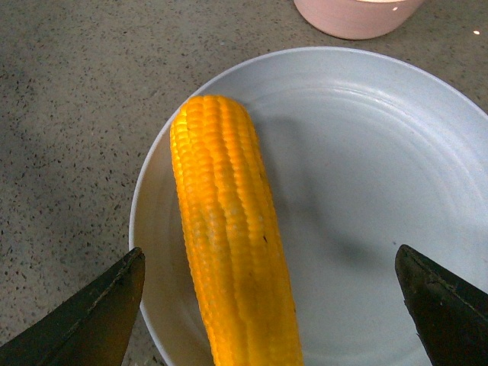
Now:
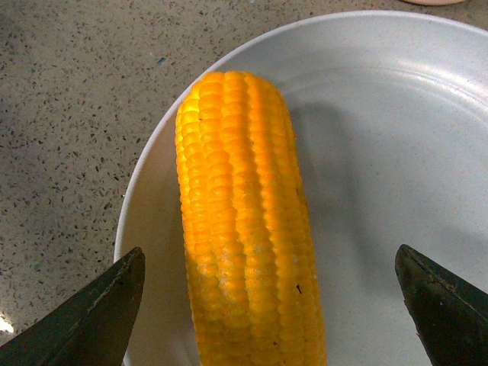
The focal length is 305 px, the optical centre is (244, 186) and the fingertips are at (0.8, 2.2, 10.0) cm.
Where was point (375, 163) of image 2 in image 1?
[324, 157]
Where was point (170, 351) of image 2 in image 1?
[177, 312]
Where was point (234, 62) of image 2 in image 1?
[210, 89]
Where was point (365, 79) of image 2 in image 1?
[312, 96]
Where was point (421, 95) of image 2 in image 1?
[354, 106]
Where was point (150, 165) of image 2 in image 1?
[152, 169]
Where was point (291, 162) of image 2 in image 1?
[255, 156]
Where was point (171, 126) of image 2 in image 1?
[166, 139]
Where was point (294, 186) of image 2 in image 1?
[258, 171]
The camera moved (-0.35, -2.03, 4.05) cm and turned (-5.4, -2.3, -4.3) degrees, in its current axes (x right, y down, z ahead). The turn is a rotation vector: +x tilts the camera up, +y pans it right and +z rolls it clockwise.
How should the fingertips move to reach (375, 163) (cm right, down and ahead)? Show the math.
In image 1: (324, 157)
Lens distortion: small
Corrected for the turn = (324, 157) rotated by (5.4, 2.3, 4.3) degrees = (341, 134)
Disparity in x = 341 - 375 = -34 px
Pixels from centre = 341 - 244 = 97 px
Depth = (focal length * move right - pixels from centre * move ahead) / disparity = (305 * (-0.35) - 97 * 4.05) / (-34) = (-106.75 - 392.85) / (-34) = -499.6 / (-34) = 14.7 cm
Right of the camera = (x - centre x) * depth / focal length = (375 - 244) * 14.7 / 305 = 6.3 cm
Down from the camera = (y - centre y) * depth / focal length = (163 - 186) * 14.7 / 305 = -1.1 cm
Offset = (right, down, depth) - fingertips = (6.3, -1.1, 14.7) - (0.8, 2.2, 10.0) = (5.5, -3.3, 4.7) cm
Between the fingers? no
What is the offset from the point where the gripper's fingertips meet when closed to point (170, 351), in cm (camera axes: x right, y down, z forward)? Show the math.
In image 1: (177, 312)
Lens distortion: small
Corrected for the turn = (177, 312) rotated by (5.4, 2.3, 4.3) degrees = (184, 274)
Disparity in y = 274 - 351 = -77 px
Pixels from centre = 274 - 186 = 88 px
Depth = (focal length * move down - pixels from centre * move ahead) / disparity = (305 * (-2.03) - 88 * 4.05) / (-77) = (-619.15 - 356.4) / (-77) = -975.55 / (-77) = 12.7 cm
Right of the camera = (x - centre x) * depth / focal length = (170 - 244) * 12.7 / 305 = -3.1 cm
Down from the camera = (y - centre y) * depth / focal length = (351 - 186) * 12.7 / 305 = 6.9 cm
Offset = (right, down, depth) - fingertips = (-3.1, 6.9, 12.7) - (0.8, 2.2, 10.0) = (-3.9, 4.7, 2.7) cm
Between the fingers? no
